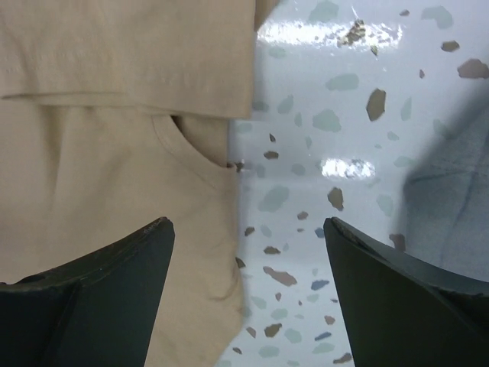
> Q: lateral offset of the grey cloth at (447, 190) from the end effector's fingertips. I need it in centimeters.
right: 12.6
> What is the remaining forward travel for the fingers to reach the grey cloth, in centimeters?
3.8
